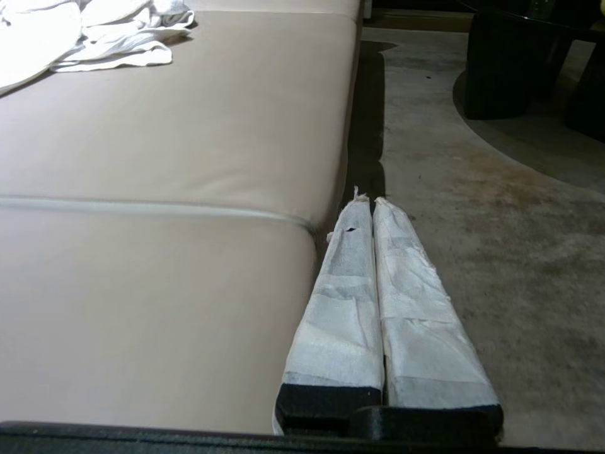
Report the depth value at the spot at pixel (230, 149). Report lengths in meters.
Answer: 0.568 meters
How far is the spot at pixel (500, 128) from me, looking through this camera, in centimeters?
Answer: 138.6 centimeters
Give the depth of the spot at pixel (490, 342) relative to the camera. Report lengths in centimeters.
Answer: 82.0 centimeters
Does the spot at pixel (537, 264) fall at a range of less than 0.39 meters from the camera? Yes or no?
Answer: no
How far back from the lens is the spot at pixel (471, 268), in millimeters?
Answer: 965 millimeters
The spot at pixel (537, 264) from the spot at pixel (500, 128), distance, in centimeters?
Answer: 62.1 centimeters
